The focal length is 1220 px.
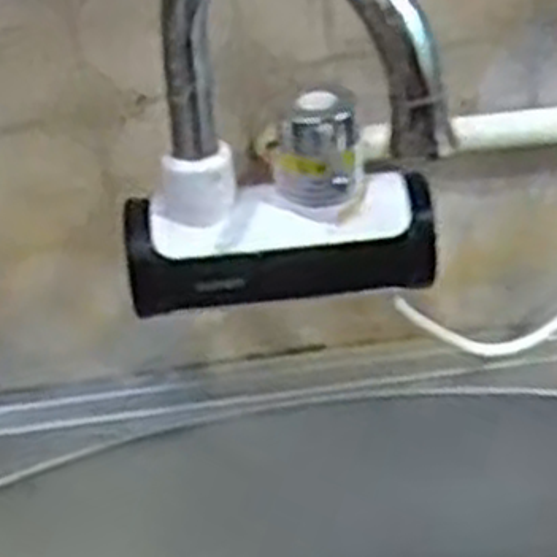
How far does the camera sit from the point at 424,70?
465 mm

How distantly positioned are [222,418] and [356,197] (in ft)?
0.797

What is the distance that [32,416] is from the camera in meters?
0.760

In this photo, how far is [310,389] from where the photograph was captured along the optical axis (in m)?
0.791

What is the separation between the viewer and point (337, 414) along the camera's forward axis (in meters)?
0.794

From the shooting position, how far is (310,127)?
1.844ft

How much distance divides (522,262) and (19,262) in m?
0.311

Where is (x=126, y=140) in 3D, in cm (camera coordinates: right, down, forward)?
(-8.4, -7.7, 68.1)

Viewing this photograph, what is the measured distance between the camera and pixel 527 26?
0.686 m

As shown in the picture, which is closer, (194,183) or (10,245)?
(194,183)

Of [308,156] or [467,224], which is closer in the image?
[308,156]

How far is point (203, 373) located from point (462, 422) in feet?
0.564

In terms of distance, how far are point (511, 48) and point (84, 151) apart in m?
0.246

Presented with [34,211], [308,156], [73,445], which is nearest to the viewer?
[308,156]

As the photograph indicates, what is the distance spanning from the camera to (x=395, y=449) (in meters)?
0.809

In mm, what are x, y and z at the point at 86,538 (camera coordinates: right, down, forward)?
(-121, 164, 779)

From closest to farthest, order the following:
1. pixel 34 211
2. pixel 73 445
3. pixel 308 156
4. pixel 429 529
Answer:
pixel 308 156
pixel 34 211
pixel 73 445
pixel 429 529

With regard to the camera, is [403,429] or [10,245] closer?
[10,245]

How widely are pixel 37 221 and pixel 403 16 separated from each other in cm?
30.2

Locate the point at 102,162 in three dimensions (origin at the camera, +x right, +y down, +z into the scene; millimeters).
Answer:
(-98, -64, 683)

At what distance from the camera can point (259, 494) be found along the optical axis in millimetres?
814

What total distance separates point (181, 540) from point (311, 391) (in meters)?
0.133

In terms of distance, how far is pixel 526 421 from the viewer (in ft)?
2.596
